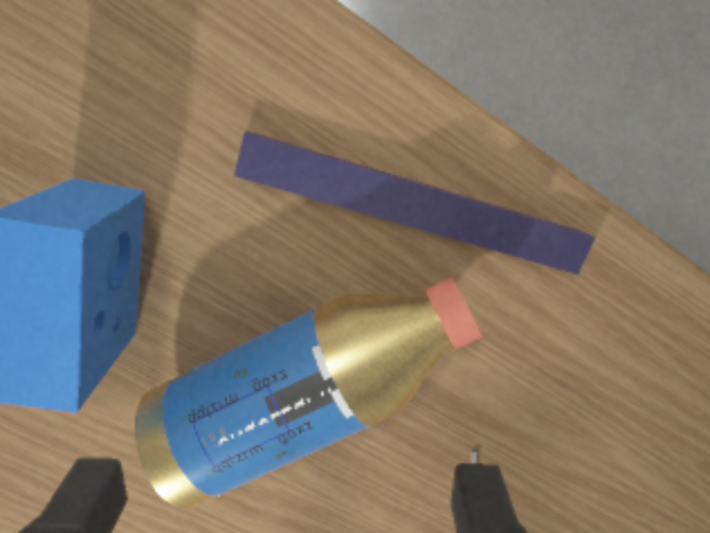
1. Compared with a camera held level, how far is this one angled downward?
69 deg
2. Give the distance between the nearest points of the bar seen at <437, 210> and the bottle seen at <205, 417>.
1.9 cm
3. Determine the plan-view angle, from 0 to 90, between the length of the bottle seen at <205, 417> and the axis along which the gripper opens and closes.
29 deg
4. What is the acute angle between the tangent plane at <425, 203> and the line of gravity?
89 deg
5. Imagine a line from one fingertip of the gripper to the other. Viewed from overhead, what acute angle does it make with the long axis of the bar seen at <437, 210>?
16 deg
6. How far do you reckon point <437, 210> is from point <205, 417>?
13.7 cm
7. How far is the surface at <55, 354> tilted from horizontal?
0 deg
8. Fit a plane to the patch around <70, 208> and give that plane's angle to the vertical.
0 deg
